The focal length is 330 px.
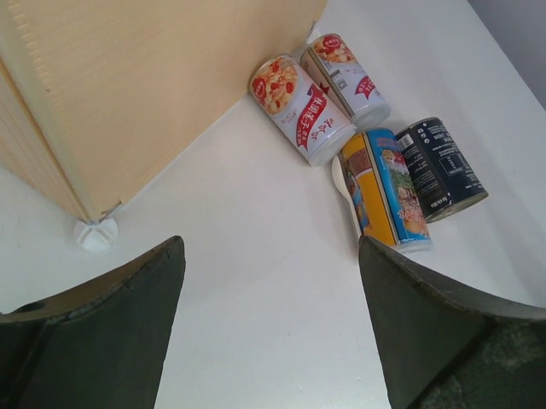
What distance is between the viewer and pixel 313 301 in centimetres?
33.1

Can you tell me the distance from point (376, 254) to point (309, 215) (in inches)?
9.70

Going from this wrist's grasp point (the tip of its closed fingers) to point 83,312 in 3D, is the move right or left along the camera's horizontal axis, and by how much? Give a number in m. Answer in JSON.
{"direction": "left", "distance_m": 0.040}

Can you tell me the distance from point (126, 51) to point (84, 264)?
0.192 metres

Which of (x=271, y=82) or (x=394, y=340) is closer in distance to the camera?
(x=394, y=340)

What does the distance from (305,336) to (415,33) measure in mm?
565

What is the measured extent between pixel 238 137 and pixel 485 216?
35.0 cm

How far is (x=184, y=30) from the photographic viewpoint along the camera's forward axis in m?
0.212

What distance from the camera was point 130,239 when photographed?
30.5 cm

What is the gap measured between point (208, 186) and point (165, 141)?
0.231ft

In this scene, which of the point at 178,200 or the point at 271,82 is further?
the point at 271,82

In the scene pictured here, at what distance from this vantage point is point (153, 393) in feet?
0.364

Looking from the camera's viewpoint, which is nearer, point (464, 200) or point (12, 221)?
point (12, 221)

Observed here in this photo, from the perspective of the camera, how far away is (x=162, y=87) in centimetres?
23.3

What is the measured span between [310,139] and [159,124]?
0.160 m

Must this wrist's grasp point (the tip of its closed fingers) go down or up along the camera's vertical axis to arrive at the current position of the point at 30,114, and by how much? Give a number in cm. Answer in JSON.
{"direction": "up", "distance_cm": 6.1}

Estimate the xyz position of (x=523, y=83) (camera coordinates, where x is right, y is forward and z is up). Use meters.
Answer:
(0.475, 0.629, 0.232)

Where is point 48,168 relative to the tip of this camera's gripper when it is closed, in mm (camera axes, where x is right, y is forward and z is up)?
(-143, 60, 42)

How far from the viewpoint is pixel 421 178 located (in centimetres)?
38.1

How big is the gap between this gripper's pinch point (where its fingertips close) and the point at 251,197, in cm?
21.2

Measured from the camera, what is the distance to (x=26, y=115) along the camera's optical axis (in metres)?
0.153

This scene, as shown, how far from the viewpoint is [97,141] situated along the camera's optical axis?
208mm

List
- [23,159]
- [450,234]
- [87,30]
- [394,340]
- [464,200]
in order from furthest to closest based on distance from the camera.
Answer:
[450,234] → [464,200] → [23,159] → [87,30] → [394,340]

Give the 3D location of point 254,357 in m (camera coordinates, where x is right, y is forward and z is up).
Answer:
(-0.019, 0.294, -0.135)

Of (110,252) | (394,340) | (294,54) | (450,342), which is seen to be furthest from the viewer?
(294,54)

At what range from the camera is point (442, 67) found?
0.573 m

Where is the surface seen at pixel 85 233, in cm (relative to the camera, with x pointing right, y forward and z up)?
(-16.1, 28.0, -2.4)
